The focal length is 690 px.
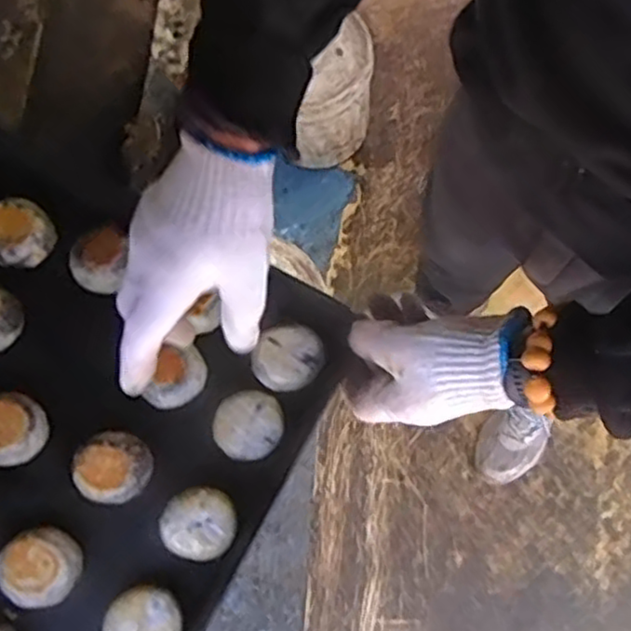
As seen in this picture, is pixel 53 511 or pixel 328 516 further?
pixel 328 516

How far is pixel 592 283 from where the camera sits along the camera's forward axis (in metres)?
0.599

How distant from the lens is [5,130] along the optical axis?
2.073 ft

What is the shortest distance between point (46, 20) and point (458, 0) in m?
1.066

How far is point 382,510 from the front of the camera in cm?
125.2

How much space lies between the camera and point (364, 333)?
1.633 ft

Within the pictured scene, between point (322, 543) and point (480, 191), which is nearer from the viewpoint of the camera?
point (480, 191)

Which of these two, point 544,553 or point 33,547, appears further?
point 544,553

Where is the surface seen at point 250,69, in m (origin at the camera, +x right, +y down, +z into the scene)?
(-0.034, -0.136, 0.397)

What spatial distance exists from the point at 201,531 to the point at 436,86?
119.2 cm

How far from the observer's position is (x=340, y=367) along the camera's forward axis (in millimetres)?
554

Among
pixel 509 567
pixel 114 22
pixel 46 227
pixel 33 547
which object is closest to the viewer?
pixel 33 547

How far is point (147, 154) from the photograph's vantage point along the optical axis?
0.612 metres

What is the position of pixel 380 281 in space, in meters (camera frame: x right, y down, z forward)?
(0.132, -0.067, 1.380)

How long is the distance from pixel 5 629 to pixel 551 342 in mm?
419

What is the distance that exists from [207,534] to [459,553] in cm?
82.7

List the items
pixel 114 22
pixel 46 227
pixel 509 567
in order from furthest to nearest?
pixel 509 567 → pixel 114 22 → pixel 46 227

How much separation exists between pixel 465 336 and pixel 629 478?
3.141 feet

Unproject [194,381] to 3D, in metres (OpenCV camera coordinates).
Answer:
(-0.091, 0.051, 0.546)

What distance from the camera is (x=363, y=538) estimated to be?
1.245 m

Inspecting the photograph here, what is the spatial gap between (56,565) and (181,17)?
47.5 centimetres

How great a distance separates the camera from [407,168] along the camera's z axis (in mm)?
1425

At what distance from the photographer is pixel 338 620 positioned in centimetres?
120.9
